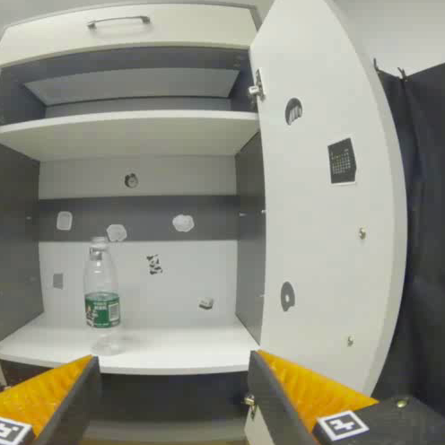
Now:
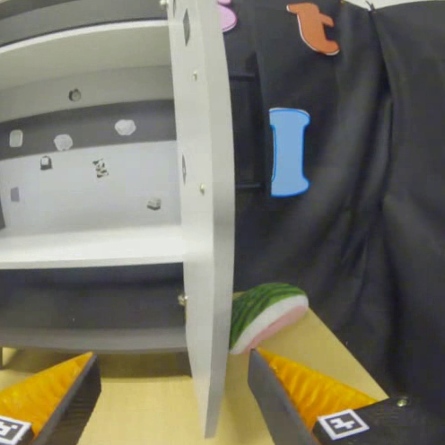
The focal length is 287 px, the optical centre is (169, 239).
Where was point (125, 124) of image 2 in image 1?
[183, 219]
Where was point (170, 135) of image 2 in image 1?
[231, 233]
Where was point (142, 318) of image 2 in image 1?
[190, 417]
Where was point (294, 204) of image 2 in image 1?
hidden
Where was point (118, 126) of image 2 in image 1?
[176, 221]
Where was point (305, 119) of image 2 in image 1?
hidden
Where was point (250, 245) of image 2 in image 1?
hidden
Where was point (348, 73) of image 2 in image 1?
hidden
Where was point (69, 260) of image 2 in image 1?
[135, 371]
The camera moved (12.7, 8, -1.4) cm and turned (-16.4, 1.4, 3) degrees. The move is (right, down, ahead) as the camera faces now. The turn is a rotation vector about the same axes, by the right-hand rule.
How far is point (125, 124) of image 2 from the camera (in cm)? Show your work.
Match in image 1: (183, 219)
Lens distortion: too large to triangulate
Depth ≈ 67.9 cm
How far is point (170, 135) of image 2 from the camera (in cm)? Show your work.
Match in image 1: (231, 233)
Lens distortion: too large to triangulate
Depth ≈ 69.6 cm
